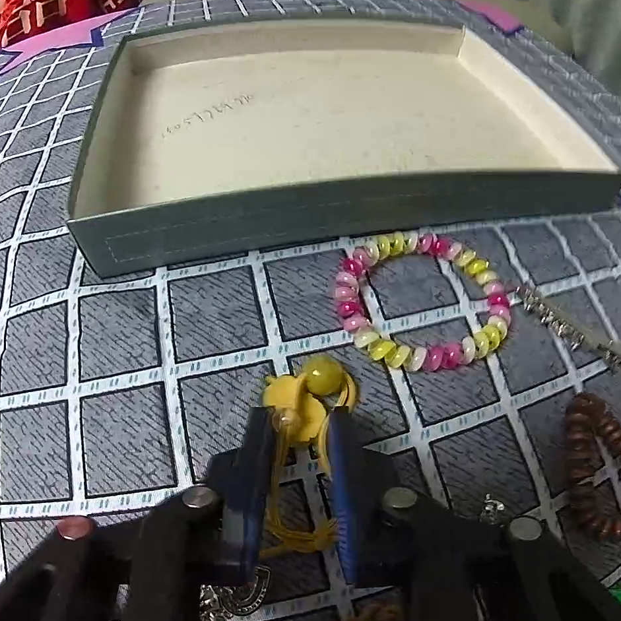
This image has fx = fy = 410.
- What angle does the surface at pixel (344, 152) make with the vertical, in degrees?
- 89 degrees
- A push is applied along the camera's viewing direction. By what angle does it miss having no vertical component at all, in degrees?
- 58 degrees
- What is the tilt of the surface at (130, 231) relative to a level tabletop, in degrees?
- 90 degrees
